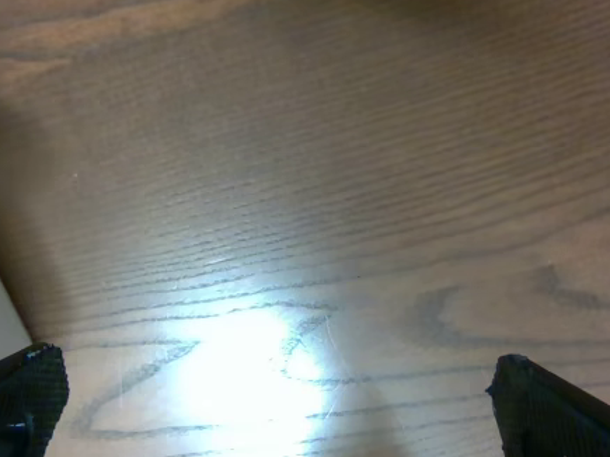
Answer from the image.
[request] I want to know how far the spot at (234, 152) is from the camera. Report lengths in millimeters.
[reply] 258
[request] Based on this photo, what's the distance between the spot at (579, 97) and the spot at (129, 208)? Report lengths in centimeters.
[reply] 26.1
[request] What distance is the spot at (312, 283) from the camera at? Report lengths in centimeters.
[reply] 27.7
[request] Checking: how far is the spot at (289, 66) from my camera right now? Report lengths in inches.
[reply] 9.8
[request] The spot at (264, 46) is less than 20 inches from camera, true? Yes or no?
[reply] Yes
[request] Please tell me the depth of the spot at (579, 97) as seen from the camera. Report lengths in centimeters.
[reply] 25.5
